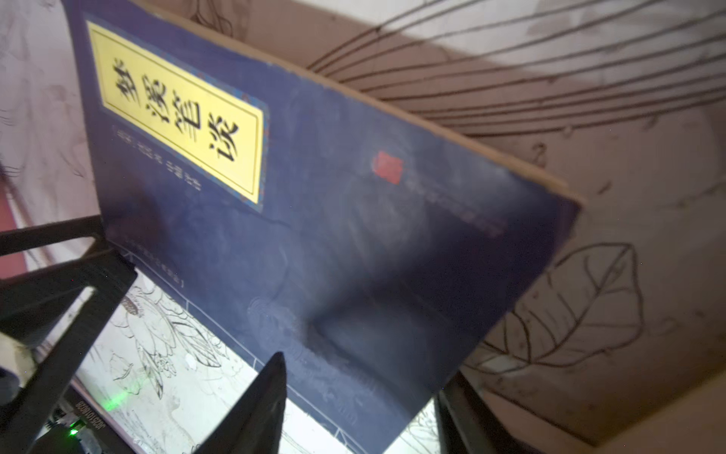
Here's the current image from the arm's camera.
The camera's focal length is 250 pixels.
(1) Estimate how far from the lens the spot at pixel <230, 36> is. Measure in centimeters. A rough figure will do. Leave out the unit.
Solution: 10
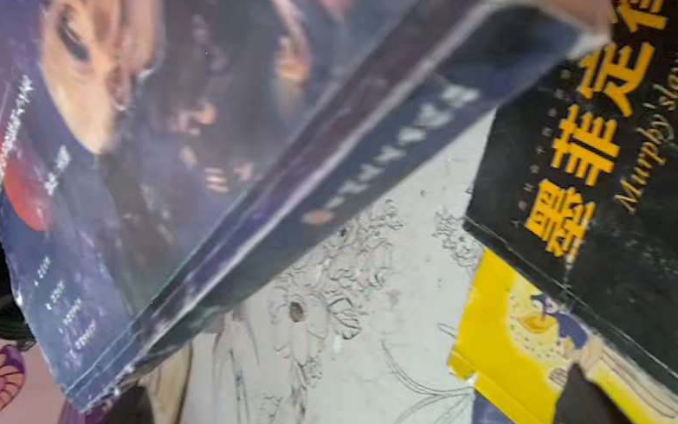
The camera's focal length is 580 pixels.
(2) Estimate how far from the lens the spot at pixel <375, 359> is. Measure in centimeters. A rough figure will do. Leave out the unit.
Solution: 42
